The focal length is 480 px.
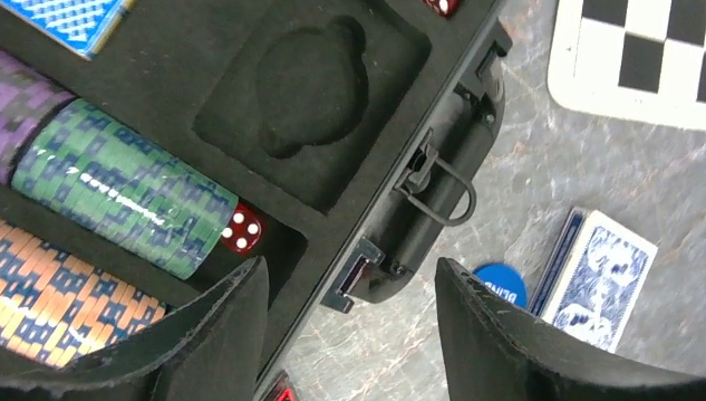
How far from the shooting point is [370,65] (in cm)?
22.1

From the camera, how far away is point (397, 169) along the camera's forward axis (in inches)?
8.49

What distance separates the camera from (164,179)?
17.4 centimetres

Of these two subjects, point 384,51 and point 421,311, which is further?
point 421,311

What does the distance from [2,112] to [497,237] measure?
0.254 m

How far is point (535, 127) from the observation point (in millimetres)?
301

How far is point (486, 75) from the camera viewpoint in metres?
0.237

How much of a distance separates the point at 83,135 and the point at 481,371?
147mm

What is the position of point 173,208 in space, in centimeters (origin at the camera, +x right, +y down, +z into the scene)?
(-6.4, 0.3, 17.3)

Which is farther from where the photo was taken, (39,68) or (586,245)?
(586,245)

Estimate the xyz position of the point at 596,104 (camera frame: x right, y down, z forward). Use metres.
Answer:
(0.159, -0.063, 0.313)

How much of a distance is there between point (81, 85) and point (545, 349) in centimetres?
17.5

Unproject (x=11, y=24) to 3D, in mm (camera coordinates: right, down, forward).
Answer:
(-117, -61, 166)

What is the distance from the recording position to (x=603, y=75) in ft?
1.024

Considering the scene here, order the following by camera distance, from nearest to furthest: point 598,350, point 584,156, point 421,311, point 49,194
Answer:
point 598,350
point 49,194
point 421,311
point 584,156

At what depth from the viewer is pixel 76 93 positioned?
0.175 meters

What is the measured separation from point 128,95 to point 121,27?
2.5 cm

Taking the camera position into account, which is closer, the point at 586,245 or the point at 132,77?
the point at 132,77

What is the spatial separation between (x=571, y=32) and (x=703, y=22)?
116mm

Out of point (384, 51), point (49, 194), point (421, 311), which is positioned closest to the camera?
point (49, 194)

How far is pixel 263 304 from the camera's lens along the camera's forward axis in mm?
136

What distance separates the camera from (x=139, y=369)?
0.067 meters

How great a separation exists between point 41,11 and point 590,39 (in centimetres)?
29.6
